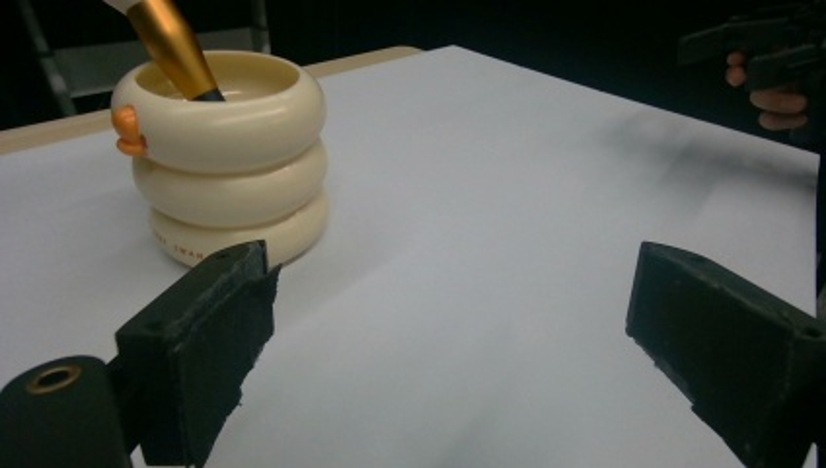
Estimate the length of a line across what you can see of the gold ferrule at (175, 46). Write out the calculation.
True size ≈ 2.3 cm
Edge pixels: (154, 59), (194, 35)
Apparent size = √((194 - 154)² + (59 - 35)²) = 47 px
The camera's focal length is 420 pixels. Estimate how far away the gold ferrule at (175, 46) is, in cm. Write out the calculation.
Depth = focal length · true size / apparent size = 420 · 2.3 / 47 = 20.6 cm
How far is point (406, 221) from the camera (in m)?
0.302
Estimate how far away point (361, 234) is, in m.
0.285
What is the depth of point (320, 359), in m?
0.207
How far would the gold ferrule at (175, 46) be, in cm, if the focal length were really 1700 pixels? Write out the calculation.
Depth = focal length · true size / apparent size = 1700 · 2.3 / 47 = 83.2 cm
